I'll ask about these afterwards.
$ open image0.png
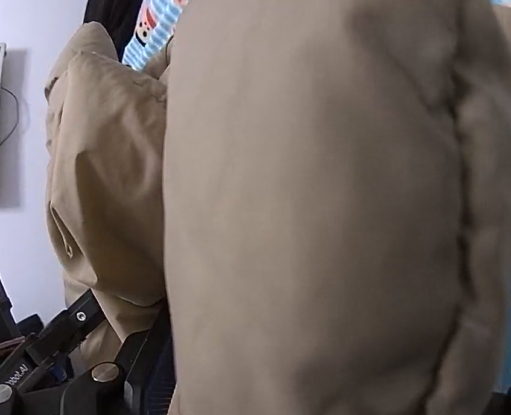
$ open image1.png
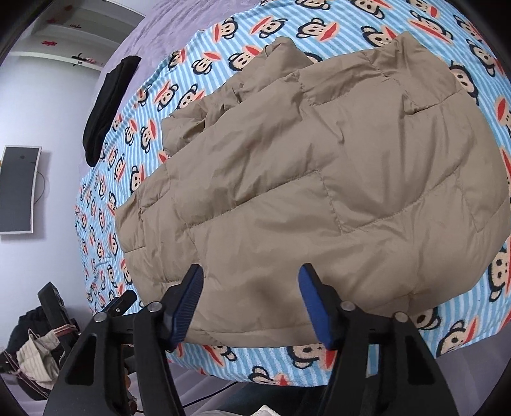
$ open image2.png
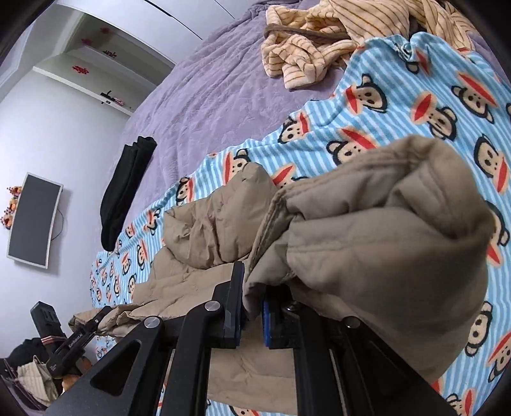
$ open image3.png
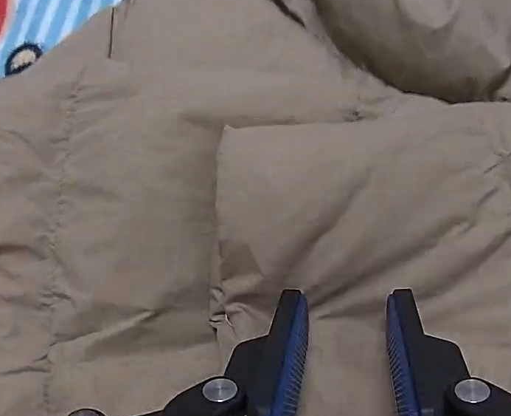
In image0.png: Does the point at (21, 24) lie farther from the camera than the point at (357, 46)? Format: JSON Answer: {"value": true}
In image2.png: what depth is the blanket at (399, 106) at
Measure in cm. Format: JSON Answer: {"value_cm": 18.8}
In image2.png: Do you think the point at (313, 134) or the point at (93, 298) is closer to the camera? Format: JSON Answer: {"value": "point at (313, 134)"}
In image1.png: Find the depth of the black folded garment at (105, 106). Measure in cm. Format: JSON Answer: {"value_cm": 49.7}
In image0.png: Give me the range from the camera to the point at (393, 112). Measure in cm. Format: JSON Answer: {"value_cm": 5.0}
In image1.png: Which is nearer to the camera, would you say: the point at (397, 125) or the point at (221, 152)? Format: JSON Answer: {"value": "point at (397, 125)"}
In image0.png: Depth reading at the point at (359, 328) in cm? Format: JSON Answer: {"value_cm": 5.3}
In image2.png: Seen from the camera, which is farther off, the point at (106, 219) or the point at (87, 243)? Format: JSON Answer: {"value": "point at (87, 243)"}
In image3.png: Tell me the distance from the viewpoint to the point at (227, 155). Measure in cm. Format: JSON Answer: {"value_cm": 13.8}
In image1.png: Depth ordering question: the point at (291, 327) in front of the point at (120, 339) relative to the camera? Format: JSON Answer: {"value": false}
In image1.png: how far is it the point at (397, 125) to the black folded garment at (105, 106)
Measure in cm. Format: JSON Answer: {"value_cm": 84.6}
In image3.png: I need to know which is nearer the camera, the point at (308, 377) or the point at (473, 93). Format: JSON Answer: {"value": "point at (308, 377)"}
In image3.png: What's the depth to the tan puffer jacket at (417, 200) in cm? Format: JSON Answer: {"value_cm": 13.0}
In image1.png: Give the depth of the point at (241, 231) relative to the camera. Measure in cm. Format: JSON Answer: {"value_cm": 17.4}
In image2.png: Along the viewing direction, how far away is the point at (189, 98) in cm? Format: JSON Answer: {"value_cm": 58.5}
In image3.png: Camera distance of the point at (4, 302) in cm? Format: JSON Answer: {"value_cm": 12.6}
